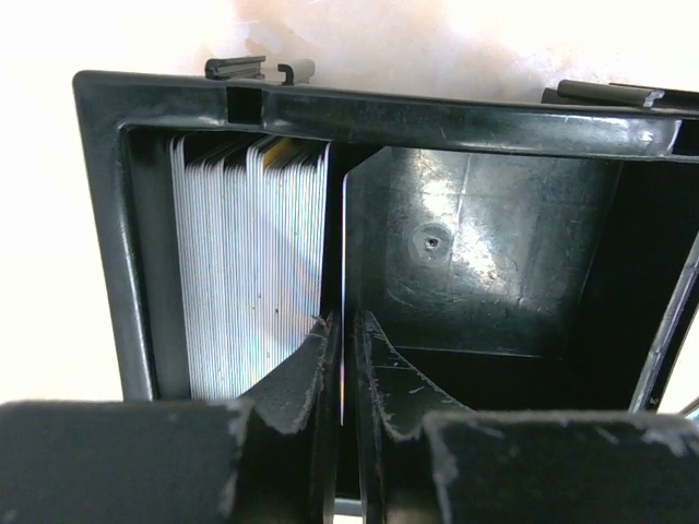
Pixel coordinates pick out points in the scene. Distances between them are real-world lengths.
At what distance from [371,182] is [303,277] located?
5.5cm

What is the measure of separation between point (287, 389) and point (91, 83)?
0.235ft

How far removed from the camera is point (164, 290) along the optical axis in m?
0.126

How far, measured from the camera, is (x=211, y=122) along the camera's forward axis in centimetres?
9.4

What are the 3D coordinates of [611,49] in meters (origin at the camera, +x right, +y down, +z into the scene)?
(0.086, -0.070, 0.153)

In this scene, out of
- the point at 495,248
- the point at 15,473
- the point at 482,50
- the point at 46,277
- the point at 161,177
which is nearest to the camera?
the point at 15,473

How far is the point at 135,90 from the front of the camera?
0.092m

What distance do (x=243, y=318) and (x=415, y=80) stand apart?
0.319 ft

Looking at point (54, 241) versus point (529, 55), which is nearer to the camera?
point (529, 55)

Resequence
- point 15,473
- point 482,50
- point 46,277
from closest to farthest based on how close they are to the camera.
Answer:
point 15,473, point 482,50, point 46,277

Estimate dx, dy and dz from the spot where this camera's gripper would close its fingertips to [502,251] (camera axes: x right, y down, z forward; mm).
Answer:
(58, -23, 28)

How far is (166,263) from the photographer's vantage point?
0.125m

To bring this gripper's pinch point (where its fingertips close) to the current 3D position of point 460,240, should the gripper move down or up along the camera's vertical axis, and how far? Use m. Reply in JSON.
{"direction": "up", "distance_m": 0.027}

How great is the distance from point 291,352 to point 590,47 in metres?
0.137

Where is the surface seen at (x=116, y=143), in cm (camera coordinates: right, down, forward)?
(-4.9, -2.5, 9.9)

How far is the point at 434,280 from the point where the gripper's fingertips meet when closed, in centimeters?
5.0

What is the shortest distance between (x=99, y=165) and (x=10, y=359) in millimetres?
173

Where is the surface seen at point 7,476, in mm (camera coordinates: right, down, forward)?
(-22, 14, 30)

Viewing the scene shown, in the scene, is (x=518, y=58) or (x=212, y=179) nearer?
(x=212, y=179)

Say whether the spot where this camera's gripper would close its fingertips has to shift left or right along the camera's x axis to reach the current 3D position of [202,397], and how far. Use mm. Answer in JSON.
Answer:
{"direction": "left", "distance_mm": 46}

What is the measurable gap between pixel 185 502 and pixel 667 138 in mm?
108

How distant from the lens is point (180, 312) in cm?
13.4

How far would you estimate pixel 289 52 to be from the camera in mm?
158

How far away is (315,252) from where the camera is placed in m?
0.125

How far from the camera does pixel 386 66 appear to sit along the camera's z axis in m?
0.158

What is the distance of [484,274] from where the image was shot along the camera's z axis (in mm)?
182
